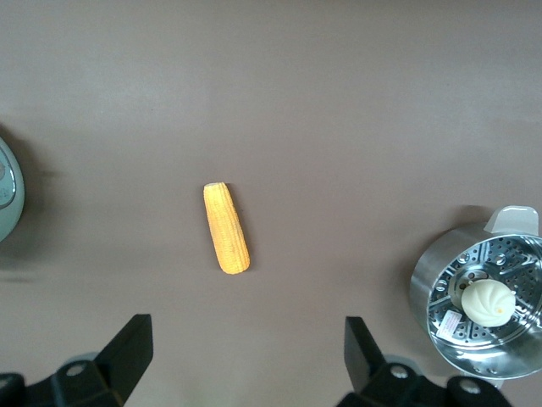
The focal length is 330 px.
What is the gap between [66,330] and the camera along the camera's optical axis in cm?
61.9

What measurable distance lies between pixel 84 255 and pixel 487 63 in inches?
29.22

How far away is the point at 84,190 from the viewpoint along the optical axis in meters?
0.56

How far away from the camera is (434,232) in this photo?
548 millimetres

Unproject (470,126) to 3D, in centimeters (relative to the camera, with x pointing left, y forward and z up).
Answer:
(-31.2, 51.4, 12.3)

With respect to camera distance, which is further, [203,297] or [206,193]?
[203,297]

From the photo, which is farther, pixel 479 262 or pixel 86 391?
pixel 479 262

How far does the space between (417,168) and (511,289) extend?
0.872 ft

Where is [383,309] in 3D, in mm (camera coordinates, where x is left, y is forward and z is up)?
(-195, 578, -185)

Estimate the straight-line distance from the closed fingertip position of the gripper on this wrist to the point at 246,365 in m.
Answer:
0.51

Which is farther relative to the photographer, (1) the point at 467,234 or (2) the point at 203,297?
(2) the point at 203,297

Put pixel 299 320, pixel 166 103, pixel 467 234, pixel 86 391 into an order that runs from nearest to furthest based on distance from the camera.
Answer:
pixel 86 391 < pixel 467 234 < pixel 166 103 < pixel 299 320

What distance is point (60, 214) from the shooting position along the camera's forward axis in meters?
0.58

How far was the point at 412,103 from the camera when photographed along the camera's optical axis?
51.2 cm

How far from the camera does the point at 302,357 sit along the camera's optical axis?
60.4 cm

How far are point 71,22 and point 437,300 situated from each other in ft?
2.49

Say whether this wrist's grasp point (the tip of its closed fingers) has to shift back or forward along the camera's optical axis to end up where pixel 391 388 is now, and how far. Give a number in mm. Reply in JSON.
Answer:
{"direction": "back", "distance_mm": 68}

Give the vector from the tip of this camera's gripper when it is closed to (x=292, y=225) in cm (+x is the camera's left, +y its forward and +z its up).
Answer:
(-4.4, 39.5, 2.4)

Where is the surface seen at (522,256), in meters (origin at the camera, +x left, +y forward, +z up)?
(-0.410, 0.535, -0.085)

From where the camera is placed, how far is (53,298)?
607mm

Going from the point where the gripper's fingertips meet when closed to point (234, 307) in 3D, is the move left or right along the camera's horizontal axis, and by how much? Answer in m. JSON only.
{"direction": "left", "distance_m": 0.060}

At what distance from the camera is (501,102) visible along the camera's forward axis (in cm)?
50.5

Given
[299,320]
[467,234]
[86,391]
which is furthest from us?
[299,320]

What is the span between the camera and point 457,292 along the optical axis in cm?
56.2

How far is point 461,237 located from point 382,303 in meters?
0.17

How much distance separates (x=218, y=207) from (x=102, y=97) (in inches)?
10.38

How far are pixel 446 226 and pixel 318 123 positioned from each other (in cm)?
27.6
